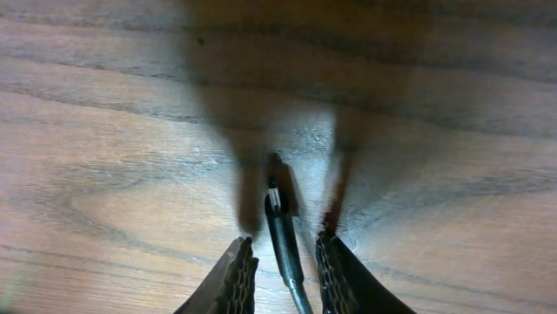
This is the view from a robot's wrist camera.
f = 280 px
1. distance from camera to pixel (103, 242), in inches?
4.3
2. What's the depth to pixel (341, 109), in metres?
0.060
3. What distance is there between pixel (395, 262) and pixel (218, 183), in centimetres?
6.8
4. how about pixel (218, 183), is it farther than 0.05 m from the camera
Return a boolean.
true
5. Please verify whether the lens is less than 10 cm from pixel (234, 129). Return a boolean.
true
